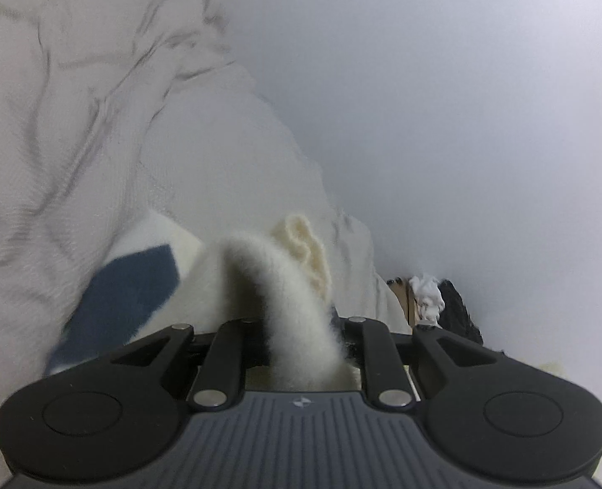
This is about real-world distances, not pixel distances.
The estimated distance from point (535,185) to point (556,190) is 4.7 in.
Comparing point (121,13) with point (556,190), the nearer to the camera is point (121,13).
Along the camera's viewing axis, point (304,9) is 42.0 in out.
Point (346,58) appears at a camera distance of 43.9 in.
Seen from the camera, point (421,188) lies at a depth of 48.6 in.
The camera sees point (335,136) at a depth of 49.5 in.
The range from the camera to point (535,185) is 42.1 in.
